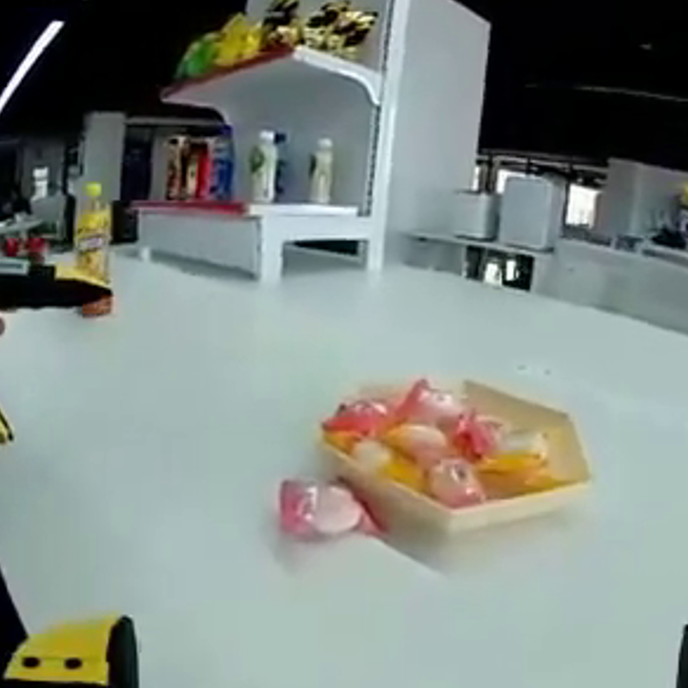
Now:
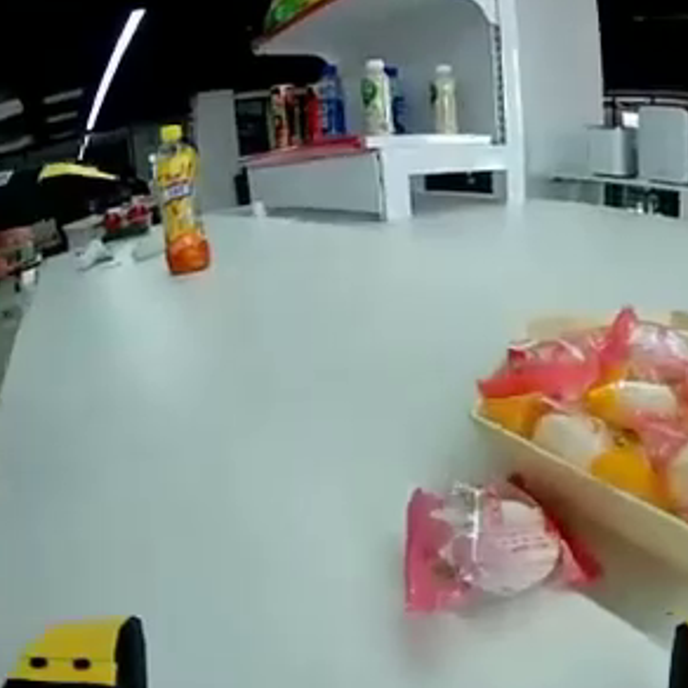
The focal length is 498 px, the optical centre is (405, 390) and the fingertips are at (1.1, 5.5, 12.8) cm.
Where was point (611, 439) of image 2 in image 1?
[396, 457]
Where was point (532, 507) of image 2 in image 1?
[346, 491]
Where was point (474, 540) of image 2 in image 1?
[314, 502]
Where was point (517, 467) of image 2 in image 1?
[340, 471]
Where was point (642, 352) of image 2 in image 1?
[425, 408]
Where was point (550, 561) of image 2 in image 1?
[355, 518]
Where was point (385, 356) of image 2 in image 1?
[258, 402]
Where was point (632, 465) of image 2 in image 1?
[409, 471]
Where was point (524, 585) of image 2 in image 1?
[341, 529]
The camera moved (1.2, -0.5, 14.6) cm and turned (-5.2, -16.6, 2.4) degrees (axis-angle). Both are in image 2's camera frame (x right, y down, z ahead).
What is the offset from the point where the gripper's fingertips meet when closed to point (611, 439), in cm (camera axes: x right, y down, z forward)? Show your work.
Match in image 1: (396, 457)
Lens distortion: too large to triangulate
Estimated depth ~ 17.0 cm
Right of the camera ~ 7.5 cm
Down from the camera ~ 1.8 cm
From the fingertips = (right, down, depth) - fingertips = (7.5, 1.8, 17.0) - (1.1, 5.5, 12.8) = (6.4, -3.7, 4.2) cm
Would the fingertips close on that exact spot? no
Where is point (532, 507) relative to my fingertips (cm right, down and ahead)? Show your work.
Match in image 1: (346, 491)
Lens distortion: small
Corrected for the turn = (346, 491) rotated by (5.2, 16.6, -2.4) degrees = (495, 444)
Shift in y = 444 - 507 = -63 px
Pixels from centre = 444 - 390 = 54 px
Depth = (focal length * move down - pixels from centre * move ahead) / shift = (498 * (-0.5) - 54 * 14.6) / (-63) = (-249 - 788.4) / (-63) = -1037.4 / (-63) = 16.5 cm
Right of the camera ~ 4.4 cm
Down from the camera ~ 4.1 cm
From the fingertips = (right, down, depth) - fingertips = (4.4, 4.1, 16.5) - (1.1, 5.5, 12.8) = (3.3, -1.4, 3.7) cm
Would the fingertips close on that exact spot? no
